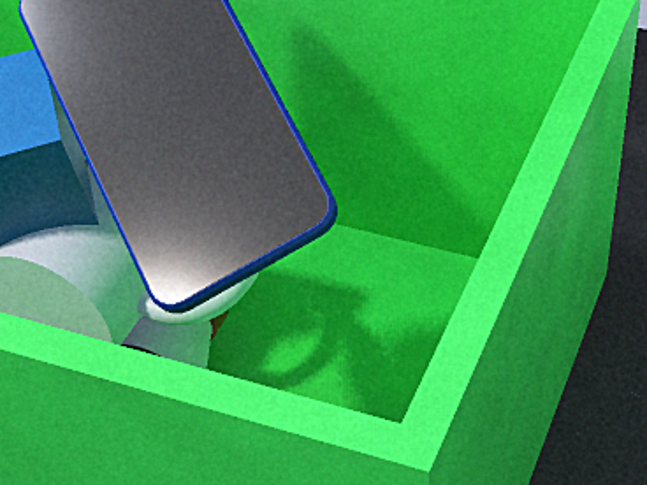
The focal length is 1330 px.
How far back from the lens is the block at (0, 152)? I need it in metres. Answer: 0.518
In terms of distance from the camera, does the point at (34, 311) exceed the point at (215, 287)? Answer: yes
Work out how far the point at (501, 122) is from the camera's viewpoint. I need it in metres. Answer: 0.601
